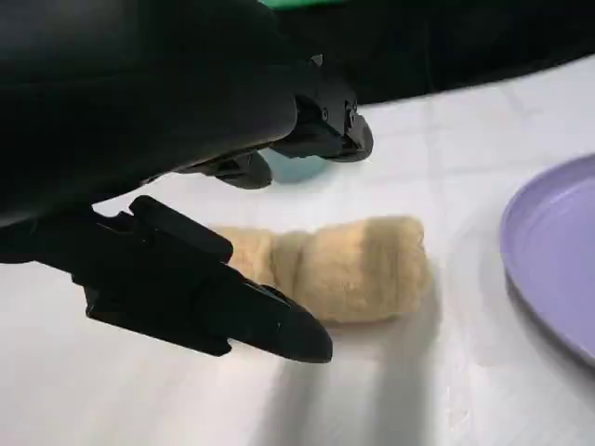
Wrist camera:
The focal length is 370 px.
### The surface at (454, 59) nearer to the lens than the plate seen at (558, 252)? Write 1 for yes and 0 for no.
0

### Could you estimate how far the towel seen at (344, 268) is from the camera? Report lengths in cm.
20.7

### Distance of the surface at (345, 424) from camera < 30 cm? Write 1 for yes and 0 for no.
1

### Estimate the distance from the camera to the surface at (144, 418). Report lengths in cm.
22.9

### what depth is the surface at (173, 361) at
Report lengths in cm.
25.6

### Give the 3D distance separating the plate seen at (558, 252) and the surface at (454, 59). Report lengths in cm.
60.0

